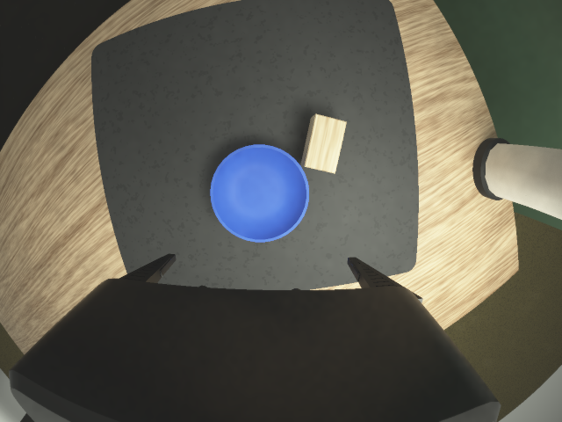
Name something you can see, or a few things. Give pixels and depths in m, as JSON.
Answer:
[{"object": "bowl", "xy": [259, 192], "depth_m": 0.288}, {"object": "block", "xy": [323, 143], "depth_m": 0.244}]

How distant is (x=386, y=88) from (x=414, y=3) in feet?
0.475

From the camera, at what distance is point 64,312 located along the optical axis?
33.8cm

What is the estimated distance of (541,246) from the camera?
3.712 ft

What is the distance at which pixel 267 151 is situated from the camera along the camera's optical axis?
0.867ft

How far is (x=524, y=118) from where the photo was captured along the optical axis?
32.3cm

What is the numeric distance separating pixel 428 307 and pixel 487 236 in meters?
0.147

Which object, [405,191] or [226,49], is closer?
[226,49]

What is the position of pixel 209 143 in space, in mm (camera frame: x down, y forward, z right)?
(-76, 277, -81)

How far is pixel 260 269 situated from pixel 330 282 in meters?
0.092

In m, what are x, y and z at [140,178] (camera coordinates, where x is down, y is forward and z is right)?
(-0.039, 0.285, -0.174)

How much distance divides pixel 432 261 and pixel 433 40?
1.001ft

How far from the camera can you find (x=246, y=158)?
27.2cm

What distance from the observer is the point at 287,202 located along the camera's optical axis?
290 mm

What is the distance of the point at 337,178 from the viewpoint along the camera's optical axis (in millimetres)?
290

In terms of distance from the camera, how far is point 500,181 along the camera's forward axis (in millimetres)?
241

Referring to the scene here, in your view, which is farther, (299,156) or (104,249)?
(104,249)
